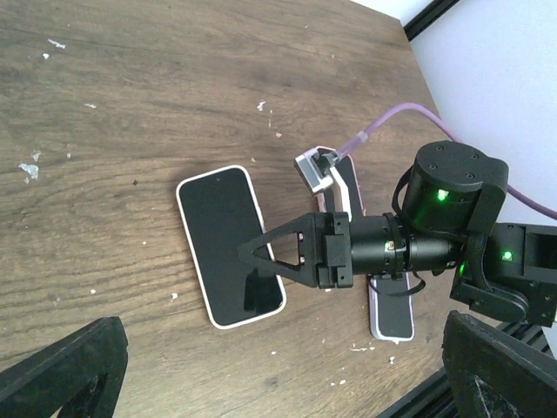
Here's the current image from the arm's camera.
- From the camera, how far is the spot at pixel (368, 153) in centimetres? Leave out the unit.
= 56.5
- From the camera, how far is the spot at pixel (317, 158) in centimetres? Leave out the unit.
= 31.7
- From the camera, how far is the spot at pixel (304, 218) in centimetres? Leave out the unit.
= 30.6
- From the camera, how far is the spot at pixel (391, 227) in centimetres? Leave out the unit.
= 30.9
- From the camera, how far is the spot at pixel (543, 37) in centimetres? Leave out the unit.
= 65.1
